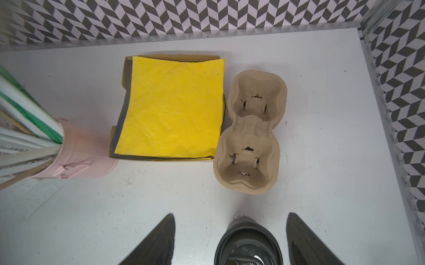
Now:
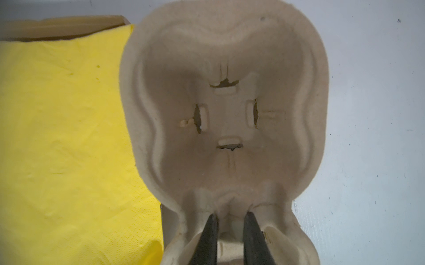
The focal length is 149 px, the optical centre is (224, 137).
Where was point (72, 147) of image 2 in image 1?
[184, 102]
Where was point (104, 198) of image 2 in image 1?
[193, 125]
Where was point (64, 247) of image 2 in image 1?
[170, 144]
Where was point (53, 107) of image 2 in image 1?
[182, 86]
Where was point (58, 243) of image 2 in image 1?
[168, 141]
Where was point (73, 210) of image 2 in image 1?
[178, 128]
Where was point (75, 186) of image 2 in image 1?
[181, 118]
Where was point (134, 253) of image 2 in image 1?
[201, 152]
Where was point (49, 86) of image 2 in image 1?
[183, 78]
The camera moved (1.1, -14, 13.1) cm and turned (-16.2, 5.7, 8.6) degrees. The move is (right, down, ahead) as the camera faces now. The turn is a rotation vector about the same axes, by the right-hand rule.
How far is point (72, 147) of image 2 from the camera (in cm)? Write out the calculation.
Same point in image 1: (184, 102)
Lens distortion: small
Corrected for the turn = (184, 102) rotated by (16.2, -5.7, -8.6) degrees = (153, 60)
Disparity in y = 60 − 147 = -87 px
Pixels from centre = 60 − 137 = -77 px
Depth = (focal length × move down − pixels from centre × move ahead) ÷ disparity = (149 × (-14) − (-77) × 13.1) ÷ (-87) = (-2086 − (-1008.7)) ÷ (-87) = -1077.3 ÷ (-87) = 12.4 cm
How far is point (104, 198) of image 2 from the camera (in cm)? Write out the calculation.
Same point in image 1: (193, 125)
Lens distortion: small
Corrected for the turn = (193, 125) rotated by (16.2, -5.7, -8.6) degrees = (170, 86)
Disparity in y = 86 − 198 = -112 px
Pixels from centre = 86 − 137 = -51 px
Depth = (focal length × move down − pixels from centre × move ahead) ÷ disparity = (149 × (-14) − (-51) × 13.1) ÷ (-112) = (-2086 − (-668.1)) ÷ (-112) = -1417.9 ÷ (-112) = 12.7 cm
